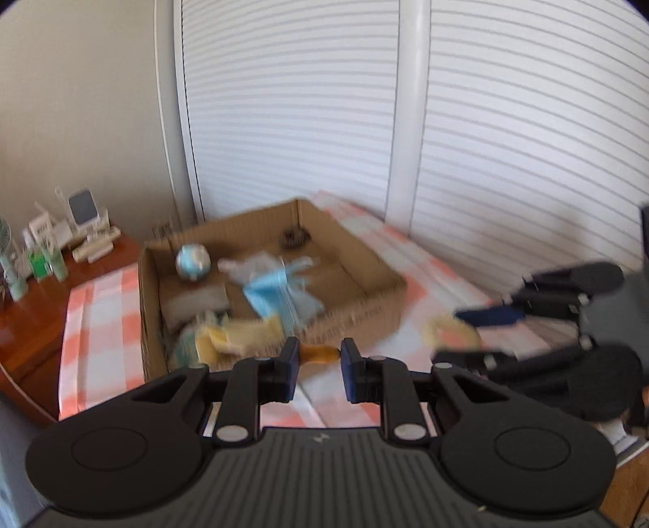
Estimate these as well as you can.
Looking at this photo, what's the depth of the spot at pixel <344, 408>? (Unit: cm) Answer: 26.3 centimeters
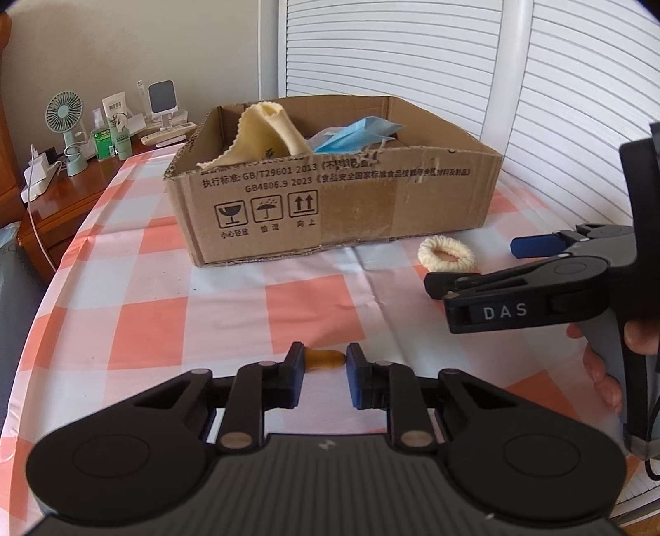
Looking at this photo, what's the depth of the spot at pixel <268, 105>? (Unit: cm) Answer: 15.2 centimeters
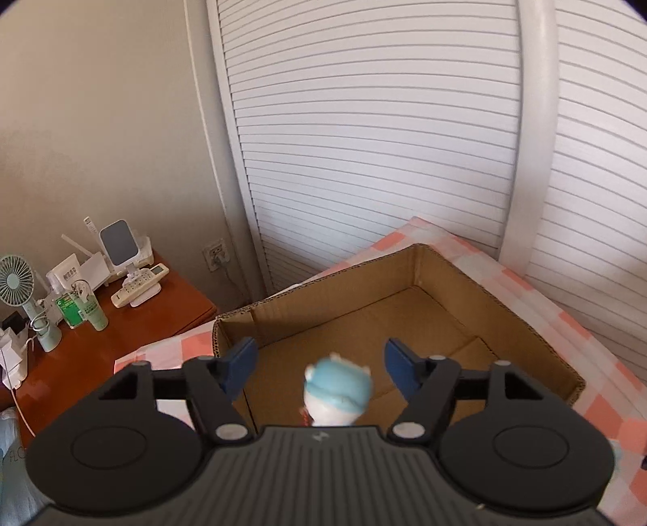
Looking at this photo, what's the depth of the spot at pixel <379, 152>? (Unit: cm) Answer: 51.3 centimeters
